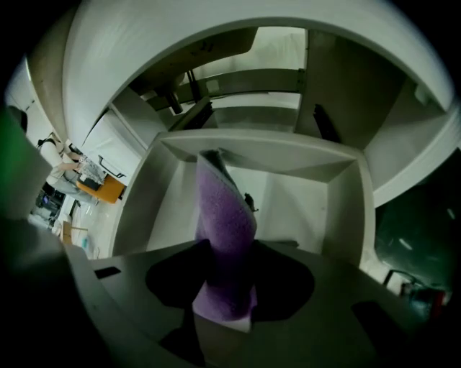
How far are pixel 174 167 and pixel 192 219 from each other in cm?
8.7

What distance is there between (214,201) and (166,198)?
10.5cm

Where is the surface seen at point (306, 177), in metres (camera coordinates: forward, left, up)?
(0.113, -0.088, 0.009)

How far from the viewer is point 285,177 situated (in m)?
0.121

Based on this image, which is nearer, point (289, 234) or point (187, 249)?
point (187, 249)

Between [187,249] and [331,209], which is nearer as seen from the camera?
[187,249]

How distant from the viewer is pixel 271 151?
9.6cm

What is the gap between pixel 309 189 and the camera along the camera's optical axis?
0.363 feet

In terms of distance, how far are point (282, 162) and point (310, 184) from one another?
0.159ft

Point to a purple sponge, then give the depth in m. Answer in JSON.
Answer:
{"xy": [225, 216], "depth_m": 0.083}

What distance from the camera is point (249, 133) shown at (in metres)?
0.090

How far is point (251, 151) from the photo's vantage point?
103 mm

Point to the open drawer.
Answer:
(360, 209)

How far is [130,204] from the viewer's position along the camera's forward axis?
10.3 centimetres

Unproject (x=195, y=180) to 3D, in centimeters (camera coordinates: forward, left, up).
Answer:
(14.9, 5.1, 0.7)

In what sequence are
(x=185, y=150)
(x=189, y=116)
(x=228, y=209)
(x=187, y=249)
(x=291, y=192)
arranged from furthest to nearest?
1. (x=189, y=116)
2. (x=185, y=150)
3. (x=291, y=192)
4. (x=228, y=209)
5. (x=187, y=249)

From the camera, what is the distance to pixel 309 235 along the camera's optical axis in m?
0.097

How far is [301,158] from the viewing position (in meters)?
0.089

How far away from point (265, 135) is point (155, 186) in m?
0.150
